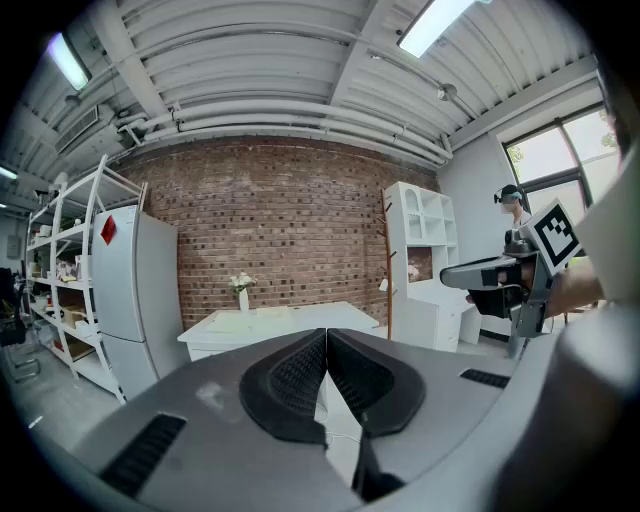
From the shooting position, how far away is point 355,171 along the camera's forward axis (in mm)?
1585

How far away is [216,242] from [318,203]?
40.26 inches

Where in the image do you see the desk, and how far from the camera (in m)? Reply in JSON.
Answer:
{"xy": [269, 325], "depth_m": 0.879}

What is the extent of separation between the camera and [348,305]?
1286mm

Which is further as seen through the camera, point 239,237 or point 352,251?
point 352,251

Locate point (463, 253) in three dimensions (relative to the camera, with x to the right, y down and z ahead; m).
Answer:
(2.030, -0.021, 1.715)

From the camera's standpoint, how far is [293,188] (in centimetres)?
139.2

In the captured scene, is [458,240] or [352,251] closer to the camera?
[352,251]

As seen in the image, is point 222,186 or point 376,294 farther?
point 376,294

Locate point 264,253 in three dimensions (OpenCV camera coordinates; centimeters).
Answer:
(-51.6, -1.3, 129.7)

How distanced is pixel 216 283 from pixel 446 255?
2.46 m

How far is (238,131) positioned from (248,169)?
0.51 m

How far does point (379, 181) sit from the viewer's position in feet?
5.46

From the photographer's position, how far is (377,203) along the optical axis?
1.63 meters

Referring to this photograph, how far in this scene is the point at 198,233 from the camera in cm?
114.1

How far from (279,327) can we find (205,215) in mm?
1185

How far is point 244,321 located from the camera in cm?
92.5

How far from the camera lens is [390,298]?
3.741 ft
